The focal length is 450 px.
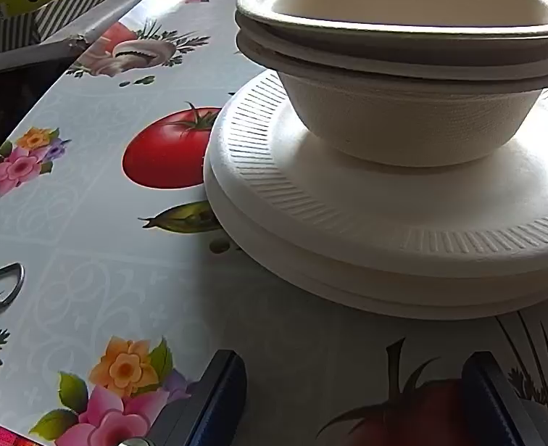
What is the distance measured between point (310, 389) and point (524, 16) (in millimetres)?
169

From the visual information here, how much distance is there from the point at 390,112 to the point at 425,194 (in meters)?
0.036

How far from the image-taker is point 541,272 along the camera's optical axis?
104 millimetres

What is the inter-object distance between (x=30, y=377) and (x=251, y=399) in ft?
0.266

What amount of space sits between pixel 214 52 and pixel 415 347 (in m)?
0.246

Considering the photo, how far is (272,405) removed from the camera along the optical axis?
11.9 cm

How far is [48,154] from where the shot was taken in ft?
0.762

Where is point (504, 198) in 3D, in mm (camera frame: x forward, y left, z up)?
(140, -79, 9)

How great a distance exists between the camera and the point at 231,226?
149mm

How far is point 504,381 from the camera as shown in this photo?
8.9 centimetres

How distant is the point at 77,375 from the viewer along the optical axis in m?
0.133

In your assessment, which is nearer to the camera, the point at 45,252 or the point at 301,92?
the point at 301,92

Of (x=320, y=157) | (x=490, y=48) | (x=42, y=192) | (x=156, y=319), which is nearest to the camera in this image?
(x=490, y=48)

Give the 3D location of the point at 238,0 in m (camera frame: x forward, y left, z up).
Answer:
(0.145, 0.015, 0.079)

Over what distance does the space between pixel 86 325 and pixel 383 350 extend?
103 mm

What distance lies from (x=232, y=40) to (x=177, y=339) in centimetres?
23.9

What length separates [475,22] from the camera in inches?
6.87

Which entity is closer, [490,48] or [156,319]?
[490,48]

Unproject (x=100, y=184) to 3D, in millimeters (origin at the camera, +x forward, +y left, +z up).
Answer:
(203, 84, 19)

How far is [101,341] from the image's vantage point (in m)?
0.141

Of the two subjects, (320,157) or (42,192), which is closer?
(320,157)

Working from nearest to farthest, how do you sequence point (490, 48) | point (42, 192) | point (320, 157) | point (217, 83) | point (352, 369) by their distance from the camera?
1. point (490, 48)
2. point (352, 369)
3. point (320, 157)
4. point (42, 192)
5. point (217, 83)

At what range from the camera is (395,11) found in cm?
19.0
